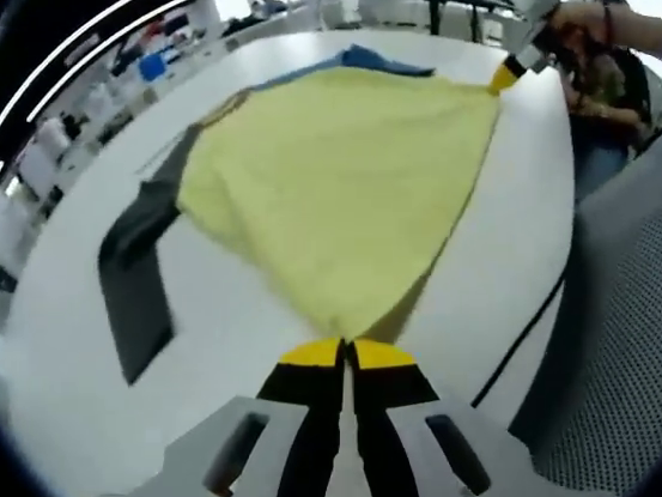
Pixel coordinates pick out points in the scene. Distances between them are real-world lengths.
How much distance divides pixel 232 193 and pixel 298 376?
193 mm

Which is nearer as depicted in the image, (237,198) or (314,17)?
(237,198)

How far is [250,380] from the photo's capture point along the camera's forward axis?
5.52 inches

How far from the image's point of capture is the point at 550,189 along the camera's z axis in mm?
160

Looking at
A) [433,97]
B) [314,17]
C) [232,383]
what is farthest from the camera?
[314,17]

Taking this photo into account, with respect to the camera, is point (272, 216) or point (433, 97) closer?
point (272, 216)

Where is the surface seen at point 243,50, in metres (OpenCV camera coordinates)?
(-0.361, -0.767, 0.737)

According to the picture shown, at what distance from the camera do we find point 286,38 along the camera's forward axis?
2.233 ft

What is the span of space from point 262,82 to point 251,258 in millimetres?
413

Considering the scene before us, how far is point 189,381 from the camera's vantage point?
0.145 meters

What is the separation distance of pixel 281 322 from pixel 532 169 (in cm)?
25.1

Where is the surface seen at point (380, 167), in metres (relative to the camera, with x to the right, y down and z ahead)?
(0.042, -0.070, 0.210)

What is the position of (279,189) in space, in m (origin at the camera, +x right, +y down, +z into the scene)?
(-0.046, -0.052, 0.221)

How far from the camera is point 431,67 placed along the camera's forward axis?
322 millimetres

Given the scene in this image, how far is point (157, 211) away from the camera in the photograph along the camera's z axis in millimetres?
242

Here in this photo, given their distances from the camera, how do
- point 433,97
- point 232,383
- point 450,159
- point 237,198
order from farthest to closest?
point 433,97 > point 237,198 > point 450,159 > point 232,383

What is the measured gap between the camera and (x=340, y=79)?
327mm

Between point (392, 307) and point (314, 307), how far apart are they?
4.8 cm

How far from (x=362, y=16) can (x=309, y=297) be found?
366.1 centimetres

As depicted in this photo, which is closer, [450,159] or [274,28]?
[450,159]

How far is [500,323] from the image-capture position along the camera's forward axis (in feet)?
0.408

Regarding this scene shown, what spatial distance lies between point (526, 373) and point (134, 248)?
0.359m

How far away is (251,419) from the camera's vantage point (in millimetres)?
60
